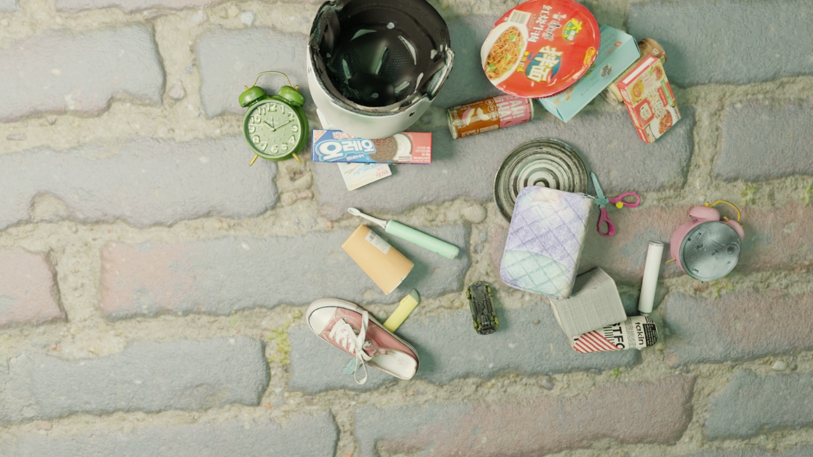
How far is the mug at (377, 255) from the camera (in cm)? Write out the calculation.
Edge pixels: (352, 232), (402, 281)
True span ≈ 12.9 cm
Span in pixels = √((402 − 352)² + (281 − 232)²) = 70 px
Focal length ≈ 580 px
Depth = focal length × true span / span in pixels = 580 × 12.9 / 70 = 106.9 cm
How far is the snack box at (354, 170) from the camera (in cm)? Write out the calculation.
Edge pixels: (318, 108), (352, 190)
True span ≈ 15.9 cm
Span in pixels = √((352 − 318)² + (190 − 108)²) = 89 px
Depth = focal length × true span / span in pixels = 580 × 15.9 / 89 = 103.6 cm
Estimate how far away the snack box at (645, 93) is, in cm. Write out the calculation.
Edge pixels: (636, 62), (664, 132)
True span ≈ 13.2 cm
Span in pixels = √((664 − 636)² + (132 − 62)²) = 75 px
Depth = focal length × true span / span in pixels = 580 × 13.2 / 75 = 102.1 cm
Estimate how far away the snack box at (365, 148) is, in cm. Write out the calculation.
Edge pixels: (311, 145), (431, 148)
True span ≈ 20.8 cm
Span in pixels = √((431 − 311)² + (148 − 145)²) = 120 px
Depth = focal length × true span / span in pixels = 580 × 20.8 / 120 = 100.5 cm
